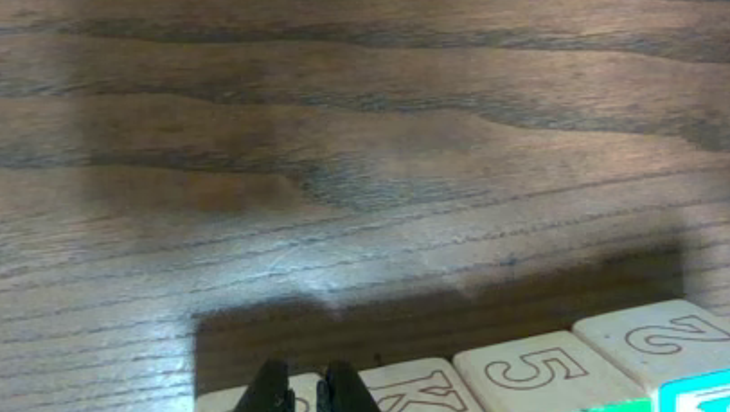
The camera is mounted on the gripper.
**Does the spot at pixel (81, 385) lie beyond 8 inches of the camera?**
no

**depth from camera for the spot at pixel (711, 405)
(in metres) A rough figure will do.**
around 0.12 metres

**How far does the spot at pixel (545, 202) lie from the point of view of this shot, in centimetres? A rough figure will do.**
around 14 centimetres

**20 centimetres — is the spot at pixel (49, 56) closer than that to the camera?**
yes

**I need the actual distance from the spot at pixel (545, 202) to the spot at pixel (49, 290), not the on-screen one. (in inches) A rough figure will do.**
around 4 inches

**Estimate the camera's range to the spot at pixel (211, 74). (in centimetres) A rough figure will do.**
around 12 centimetres

